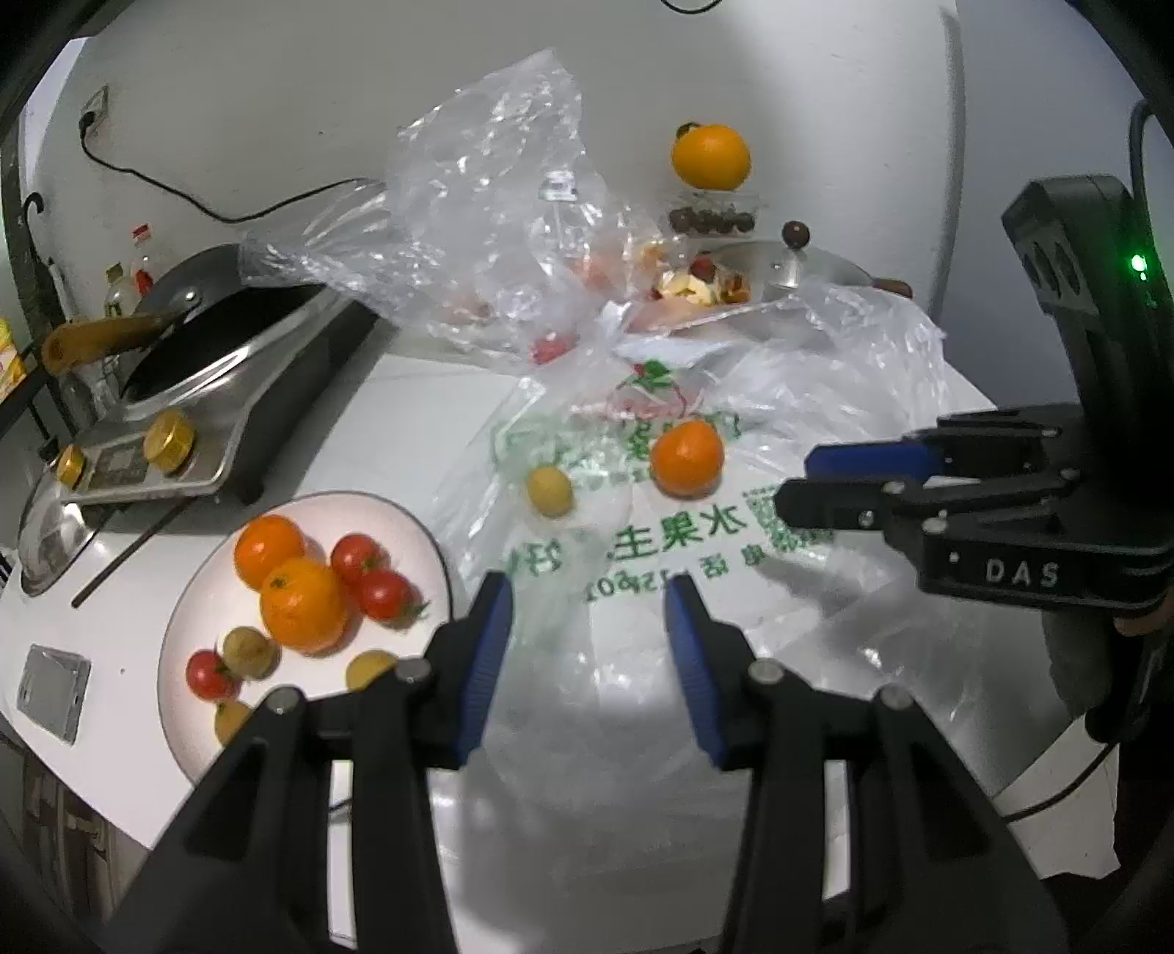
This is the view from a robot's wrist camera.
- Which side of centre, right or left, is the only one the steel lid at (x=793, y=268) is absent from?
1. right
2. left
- 2. left
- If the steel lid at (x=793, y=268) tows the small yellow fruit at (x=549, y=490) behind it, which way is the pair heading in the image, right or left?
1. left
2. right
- 2. right
